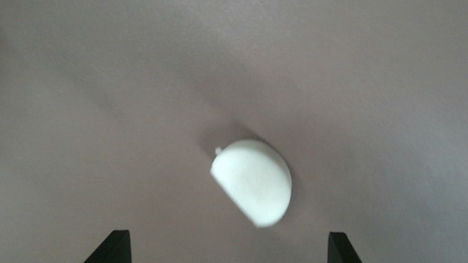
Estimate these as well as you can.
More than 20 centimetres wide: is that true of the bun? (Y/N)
N.
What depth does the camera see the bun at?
23.8 centimetres.
